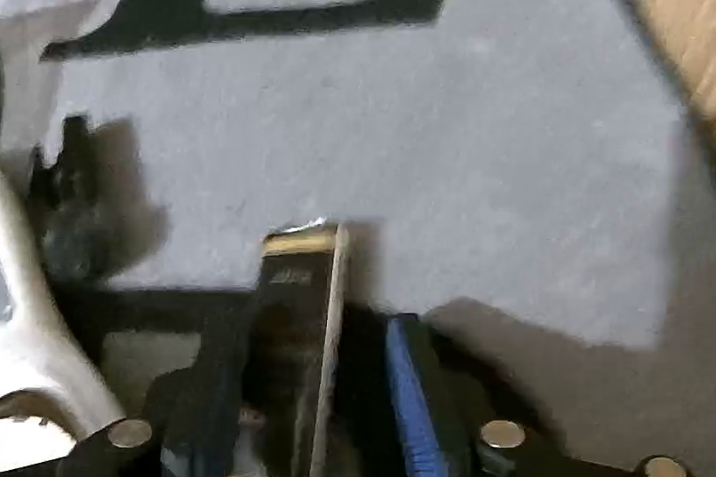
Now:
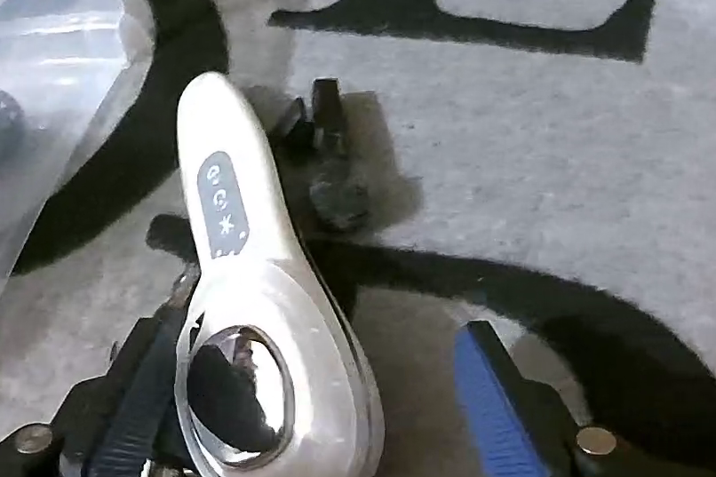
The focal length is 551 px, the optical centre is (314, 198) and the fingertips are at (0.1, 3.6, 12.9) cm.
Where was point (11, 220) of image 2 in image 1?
out of view
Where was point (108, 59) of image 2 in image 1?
out of view
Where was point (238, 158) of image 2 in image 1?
out of view
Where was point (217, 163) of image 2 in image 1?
out of view
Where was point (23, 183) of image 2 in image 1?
out of view
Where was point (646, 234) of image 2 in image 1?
[425, 226]
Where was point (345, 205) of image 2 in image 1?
[73, 255]
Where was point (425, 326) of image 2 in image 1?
[167, 366]
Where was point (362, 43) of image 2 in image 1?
[125, 63]
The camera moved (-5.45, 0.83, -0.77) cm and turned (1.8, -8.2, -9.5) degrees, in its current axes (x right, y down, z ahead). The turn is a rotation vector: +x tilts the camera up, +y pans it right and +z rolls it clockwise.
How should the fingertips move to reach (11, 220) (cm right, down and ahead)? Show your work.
Same point in image 1: out of view, so can't triangulate
Depth by eye ≈ 16.7 cm
Right of the camera ≈ -10.3 cm
Down from the camera ≈ 0.7 cm
From the fingertips = (right, down, depth) − fingertips = (-10.3, 0.7, 16.7) − (0.1, 3.6, 12.9) = (-10.4, -2.9, 3.8) cm
If I closed now, would that point be between the fingertips? no
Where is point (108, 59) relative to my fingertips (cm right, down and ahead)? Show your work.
Same point in image 1: out of view, so can't triangulate
Depth by eye ≈ 22.2 cm
Right of the camera ≈ -8.9 cm
Down from the camera ≈ -6.1 cm
From the fingertips = (right, down, depth) − fingertips = (-8.9, -6.1, 22.2) − (0.1, 3.6, 12.9) = (-9.0, -9.7, 9.3) cm
If I closed now, would that point be between the fingertips? no
